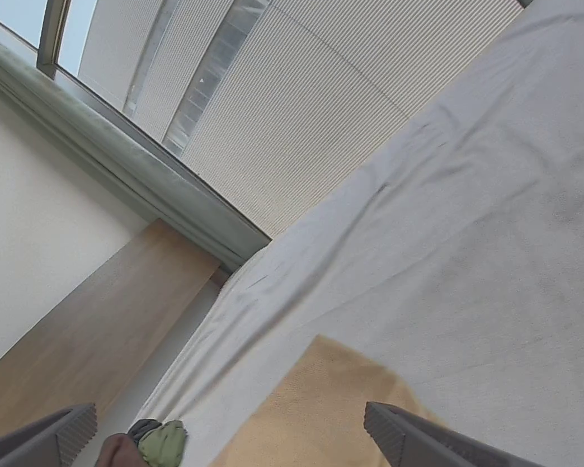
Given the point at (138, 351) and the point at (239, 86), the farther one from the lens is the point at (239, 86).
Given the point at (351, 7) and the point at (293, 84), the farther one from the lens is the point at (293, 84).
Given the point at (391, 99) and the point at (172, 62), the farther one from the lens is the point at (172, 62).
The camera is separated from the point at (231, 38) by 0.989 meters.
